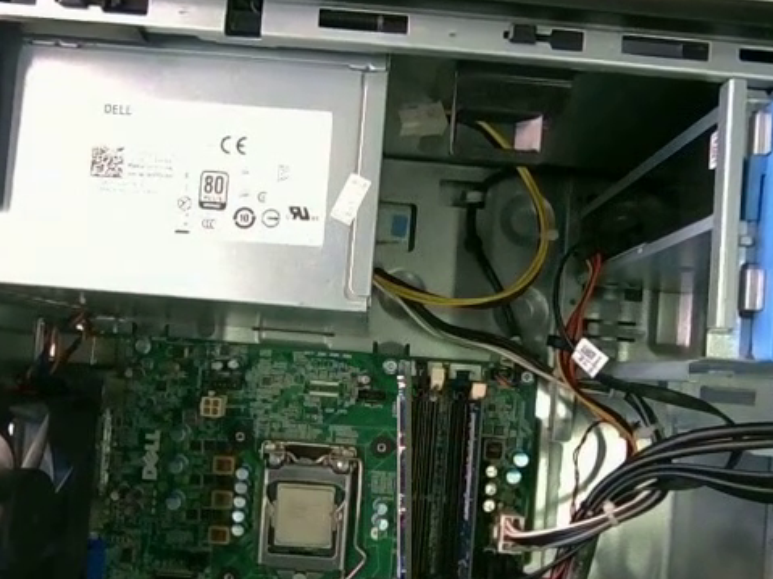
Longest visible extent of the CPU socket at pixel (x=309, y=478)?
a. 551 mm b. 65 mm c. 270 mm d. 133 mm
b.
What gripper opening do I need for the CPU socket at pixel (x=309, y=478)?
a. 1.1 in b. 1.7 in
b.
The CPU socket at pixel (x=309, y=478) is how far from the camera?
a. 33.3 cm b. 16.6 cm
a.
